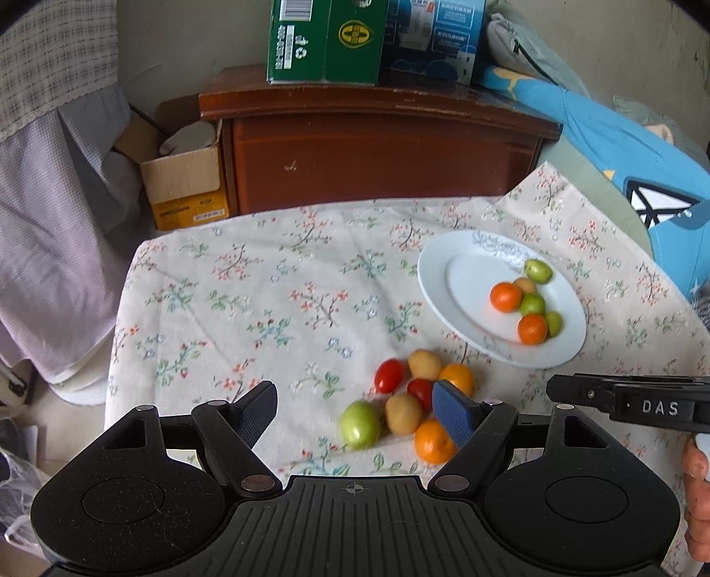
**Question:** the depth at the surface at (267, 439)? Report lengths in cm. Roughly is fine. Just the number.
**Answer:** 21

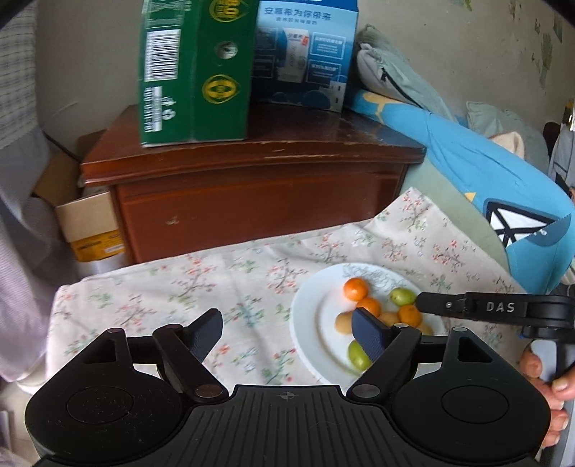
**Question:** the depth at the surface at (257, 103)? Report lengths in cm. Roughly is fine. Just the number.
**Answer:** 47

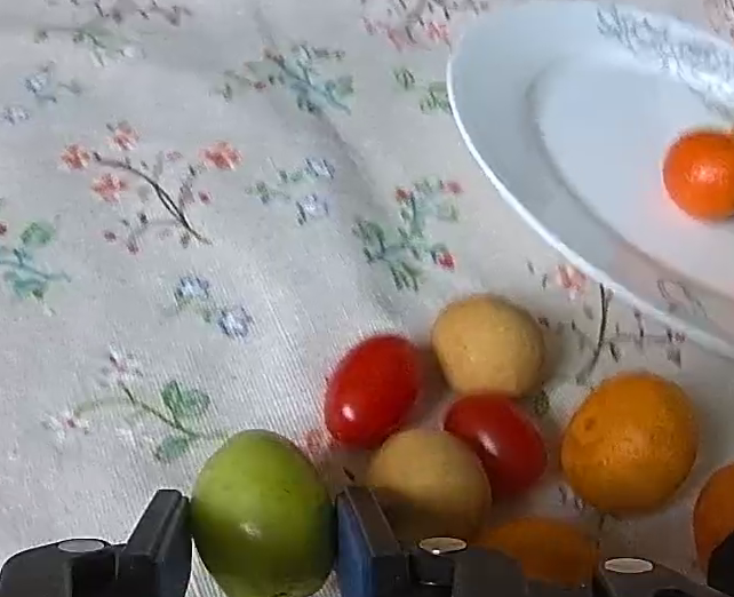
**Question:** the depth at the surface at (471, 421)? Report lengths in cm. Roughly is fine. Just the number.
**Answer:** 19

